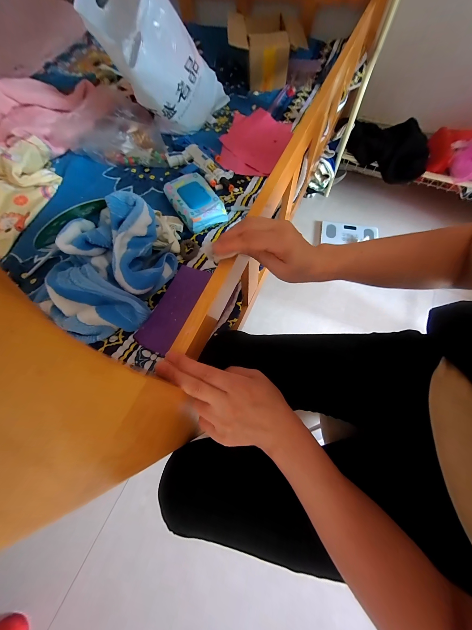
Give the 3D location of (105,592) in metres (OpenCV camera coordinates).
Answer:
(-0.410, 0.867, 0.679)

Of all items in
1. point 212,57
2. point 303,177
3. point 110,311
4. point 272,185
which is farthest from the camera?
point 212,57

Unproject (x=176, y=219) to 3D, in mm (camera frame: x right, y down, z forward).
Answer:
(-157, -251, 563)

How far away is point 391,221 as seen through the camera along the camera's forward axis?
114.3 centimetres

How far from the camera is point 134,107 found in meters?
0.680

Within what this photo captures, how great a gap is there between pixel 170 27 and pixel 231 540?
1048 mm

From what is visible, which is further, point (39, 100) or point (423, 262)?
point (39, 100)

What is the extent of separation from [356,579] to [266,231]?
354 mm

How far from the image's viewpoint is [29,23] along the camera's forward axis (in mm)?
929

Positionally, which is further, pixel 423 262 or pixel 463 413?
pixel 423 262

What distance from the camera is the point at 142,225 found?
0.413m

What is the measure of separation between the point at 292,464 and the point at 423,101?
5.824 feet

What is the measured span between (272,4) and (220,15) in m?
0.247

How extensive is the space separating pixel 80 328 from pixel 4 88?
851 mm

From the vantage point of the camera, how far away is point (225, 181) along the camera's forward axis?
2.026ft

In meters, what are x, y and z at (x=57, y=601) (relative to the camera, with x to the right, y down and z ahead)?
(-0.513, 0.819, 0.620)

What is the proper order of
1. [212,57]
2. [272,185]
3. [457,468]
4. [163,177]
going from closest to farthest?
[457,468]
[272,185]
[163,177]
[212,57]

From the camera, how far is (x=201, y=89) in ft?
2.199

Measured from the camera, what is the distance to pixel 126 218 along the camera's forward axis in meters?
0.392

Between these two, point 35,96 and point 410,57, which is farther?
point 410,57

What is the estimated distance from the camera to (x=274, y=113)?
738 mm

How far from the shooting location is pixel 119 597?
67.8 cm

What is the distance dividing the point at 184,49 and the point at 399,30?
0.867 m
